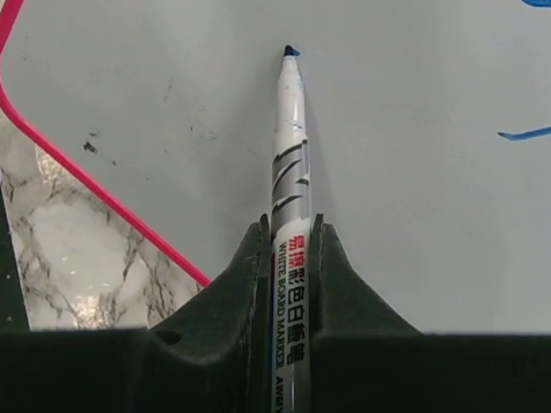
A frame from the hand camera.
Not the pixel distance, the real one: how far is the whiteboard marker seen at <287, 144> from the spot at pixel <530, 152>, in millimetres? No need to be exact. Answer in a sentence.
Measured in 3D, the distance from the whiteboard marker seen at <287, 144> to the spot at pixel <530, 152> is 75 mm.
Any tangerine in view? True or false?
False.
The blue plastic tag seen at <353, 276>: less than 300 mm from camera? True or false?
I don't see the blue plastic tag anywhere in the frame.
